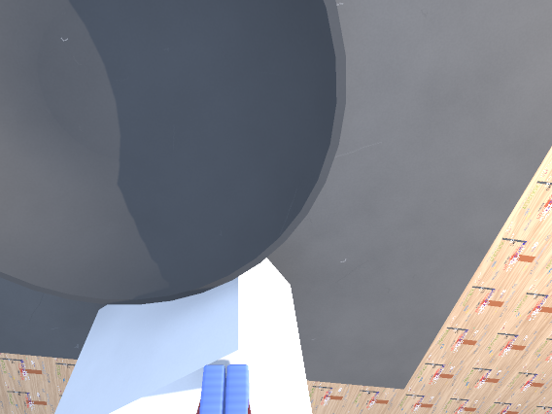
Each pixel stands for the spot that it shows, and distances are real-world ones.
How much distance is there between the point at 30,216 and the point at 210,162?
82 mm

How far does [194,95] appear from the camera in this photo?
0.16 m

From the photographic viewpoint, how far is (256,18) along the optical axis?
0.440ft

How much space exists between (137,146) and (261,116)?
5.7 centimetres

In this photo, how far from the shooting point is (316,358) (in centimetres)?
25.2

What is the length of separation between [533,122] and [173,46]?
161 millimetres

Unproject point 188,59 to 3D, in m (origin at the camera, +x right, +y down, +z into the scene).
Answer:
(-0.035, -0.058, 0.148)

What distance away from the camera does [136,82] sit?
15.1cm

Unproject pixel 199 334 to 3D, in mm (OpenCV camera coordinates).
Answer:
(-30, 50, 146)

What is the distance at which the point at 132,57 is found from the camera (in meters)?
0.15

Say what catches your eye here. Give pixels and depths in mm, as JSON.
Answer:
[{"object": "bowl", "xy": [116, 109], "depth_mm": 155}, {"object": "block", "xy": [162, 365], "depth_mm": 145}]

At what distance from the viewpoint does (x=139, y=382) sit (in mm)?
145

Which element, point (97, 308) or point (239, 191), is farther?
point (97, 308)

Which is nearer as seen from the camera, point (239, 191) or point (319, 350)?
point (239, 191)

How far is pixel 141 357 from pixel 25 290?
98mm

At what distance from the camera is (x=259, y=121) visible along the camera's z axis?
0.15m

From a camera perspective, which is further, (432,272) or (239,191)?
(432,272)

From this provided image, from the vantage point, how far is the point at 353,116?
171 millimetres
